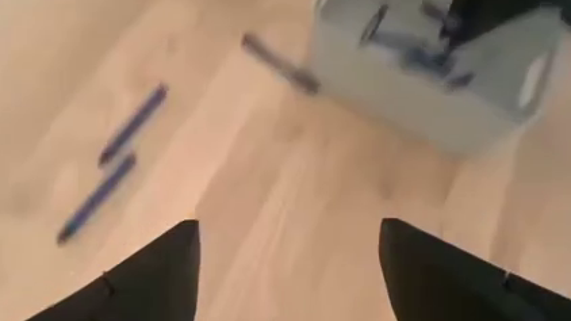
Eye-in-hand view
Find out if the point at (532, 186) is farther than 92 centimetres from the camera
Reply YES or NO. NO
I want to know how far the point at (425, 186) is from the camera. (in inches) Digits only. 15.4
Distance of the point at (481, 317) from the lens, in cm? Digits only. 6.9
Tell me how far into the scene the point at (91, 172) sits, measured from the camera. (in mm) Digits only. 342
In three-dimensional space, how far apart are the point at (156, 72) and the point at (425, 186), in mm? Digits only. 259
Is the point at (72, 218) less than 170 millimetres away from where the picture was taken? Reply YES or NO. NO
